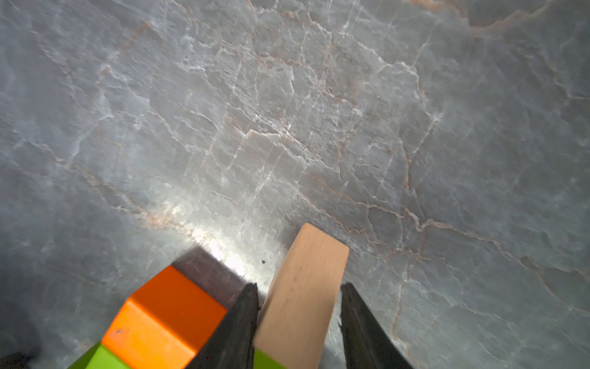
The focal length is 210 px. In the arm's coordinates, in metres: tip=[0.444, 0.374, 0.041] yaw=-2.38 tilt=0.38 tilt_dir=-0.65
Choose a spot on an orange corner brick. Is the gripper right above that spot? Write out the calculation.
Orange corner brick: at (166, 313)
Where the gripper would land: (299, 268)
Gap right in the picture ≈ -0.065 m
Gap up in the picture ≈ -0.012 m
Picture right, in the arm's axes = (cos(yaw), sin(yaw)) = (cos(-2.38), sin(-2.38)) = (-0.724, -0.690)
Picture up, in the arm's axes = (-sin(yaw), cos(yaw)) = (0.690, -0.724)
Move = gap right × picture right + gap up × picture up = -0.065 × (-0.724, -0.690) + (-0.012) × (0.690, -0.724) = (0.039, 0.054) m
New position = tip + move = (0.444, 0.374) + (0.039, 0.054) = (0.483, 0.428) m
Distance to move = √(0.039² + 0.054²) = 0.067 m
Lined up (within 0.02 m)? 0.067 ≥ 0.02, so no
